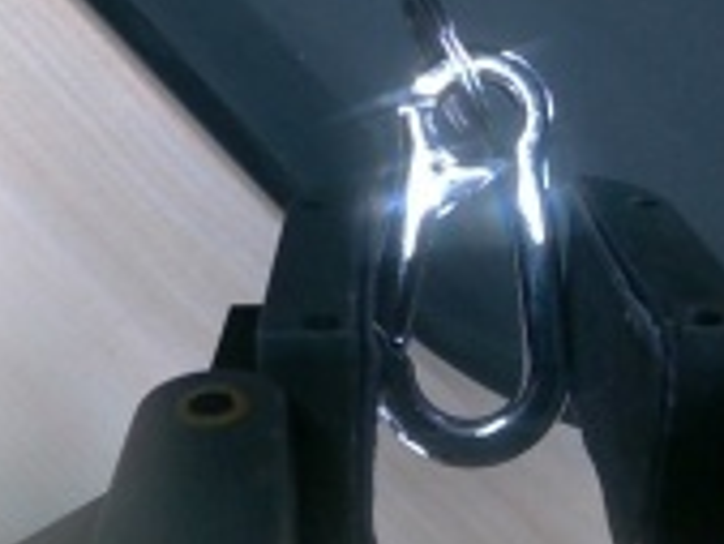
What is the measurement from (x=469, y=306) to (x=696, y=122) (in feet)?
0.187

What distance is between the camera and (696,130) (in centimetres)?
17.7

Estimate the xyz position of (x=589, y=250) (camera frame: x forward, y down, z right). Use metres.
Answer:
(0.092, -0.002, 0.023)

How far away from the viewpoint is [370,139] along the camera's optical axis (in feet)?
0.597

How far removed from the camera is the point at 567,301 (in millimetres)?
100

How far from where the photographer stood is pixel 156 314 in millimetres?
189

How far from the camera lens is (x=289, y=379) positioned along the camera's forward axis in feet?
0.252

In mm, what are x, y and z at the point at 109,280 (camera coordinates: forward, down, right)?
(189, 1, -51)

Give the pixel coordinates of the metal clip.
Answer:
[464,259]

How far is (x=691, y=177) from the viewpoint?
0.178 metres

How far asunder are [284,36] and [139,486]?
0.428 feet

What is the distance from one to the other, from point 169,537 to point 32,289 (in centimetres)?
14.2

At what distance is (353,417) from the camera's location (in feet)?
0.255

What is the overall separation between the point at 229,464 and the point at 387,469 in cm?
12.7

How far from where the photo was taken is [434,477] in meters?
0.190
